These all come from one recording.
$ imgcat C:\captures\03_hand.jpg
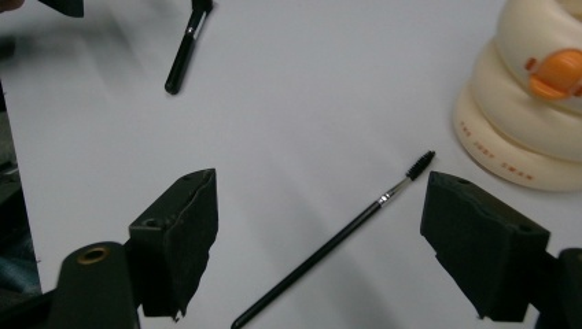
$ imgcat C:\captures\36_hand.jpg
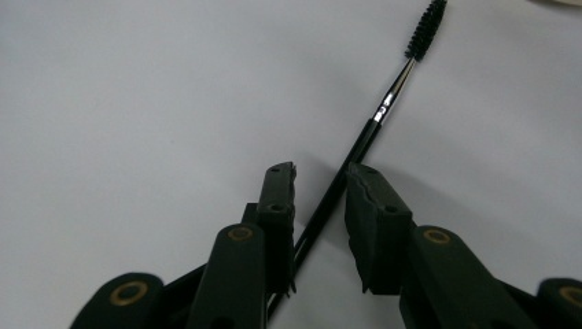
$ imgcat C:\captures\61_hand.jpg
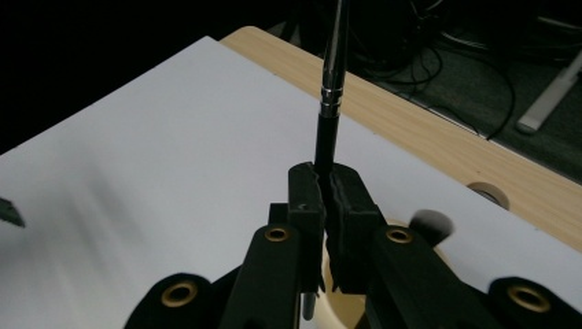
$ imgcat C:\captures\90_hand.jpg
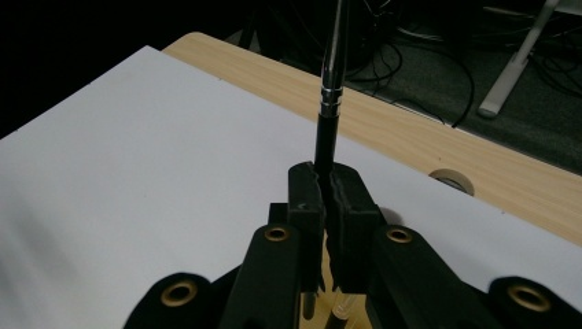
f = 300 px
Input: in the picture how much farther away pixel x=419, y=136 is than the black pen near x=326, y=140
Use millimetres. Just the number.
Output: 268
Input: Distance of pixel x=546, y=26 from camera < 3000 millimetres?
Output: Yes.
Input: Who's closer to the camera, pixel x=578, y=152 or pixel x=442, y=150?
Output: pixel x=442, y=150
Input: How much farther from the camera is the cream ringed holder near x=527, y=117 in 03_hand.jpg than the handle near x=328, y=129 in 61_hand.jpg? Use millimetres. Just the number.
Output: 55
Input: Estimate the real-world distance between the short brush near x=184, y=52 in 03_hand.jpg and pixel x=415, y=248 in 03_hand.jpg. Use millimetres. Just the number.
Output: 265
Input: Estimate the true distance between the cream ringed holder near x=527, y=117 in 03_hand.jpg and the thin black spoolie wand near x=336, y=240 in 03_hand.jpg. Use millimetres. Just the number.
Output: 121
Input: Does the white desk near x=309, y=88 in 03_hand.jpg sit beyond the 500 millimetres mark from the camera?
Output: No.
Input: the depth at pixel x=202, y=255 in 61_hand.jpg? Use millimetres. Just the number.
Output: 329
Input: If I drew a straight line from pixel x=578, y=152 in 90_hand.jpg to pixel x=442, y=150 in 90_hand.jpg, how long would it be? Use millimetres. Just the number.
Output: 1099
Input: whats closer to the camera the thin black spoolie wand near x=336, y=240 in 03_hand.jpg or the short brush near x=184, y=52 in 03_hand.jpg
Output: thin black spoolie wand
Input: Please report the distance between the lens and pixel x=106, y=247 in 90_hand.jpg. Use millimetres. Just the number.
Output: 316
